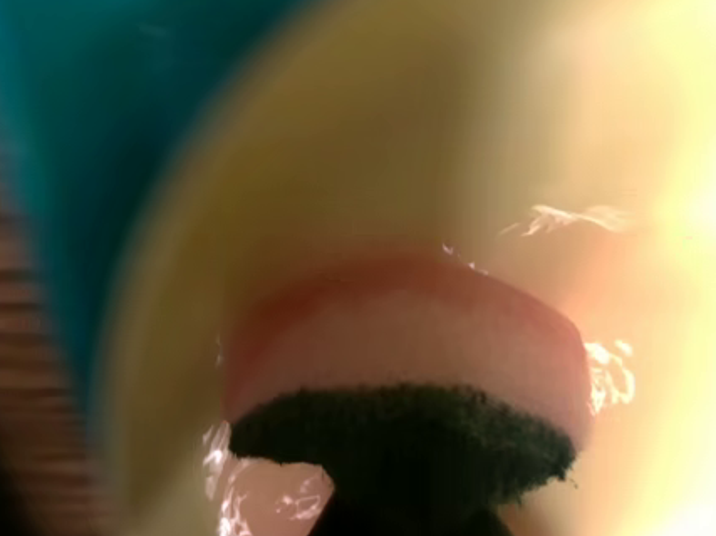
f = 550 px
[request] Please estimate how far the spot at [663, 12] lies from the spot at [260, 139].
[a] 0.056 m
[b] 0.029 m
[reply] a
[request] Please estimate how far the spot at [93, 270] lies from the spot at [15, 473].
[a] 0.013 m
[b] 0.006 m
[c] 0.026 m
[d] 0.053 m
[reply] d
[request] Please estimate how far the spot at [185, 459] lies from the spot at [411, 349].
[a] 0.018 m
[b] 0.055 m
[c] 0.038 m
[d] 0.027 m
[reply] b
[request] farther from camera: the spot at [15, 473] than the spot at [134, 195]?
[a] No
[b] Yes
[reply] b
